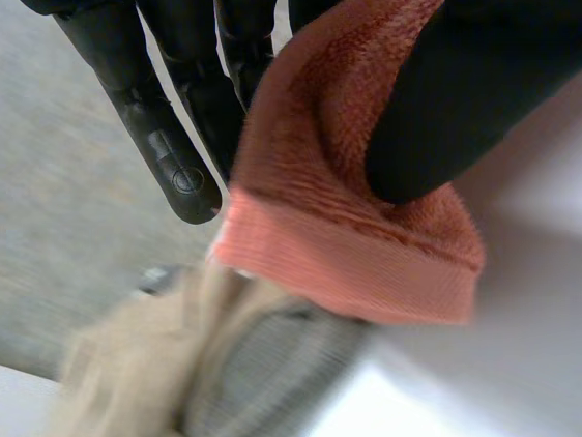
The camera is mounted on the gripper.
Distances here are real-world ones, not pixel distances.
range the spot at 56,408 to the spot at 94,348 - 5.3 cm
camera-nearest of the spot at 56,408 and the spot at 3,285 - the spot at 56,408
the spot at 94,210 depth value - 53.8 cm
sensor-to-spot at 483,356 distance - 15.5 cm
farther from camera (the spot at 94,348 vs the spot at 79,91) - the spot at 79,91
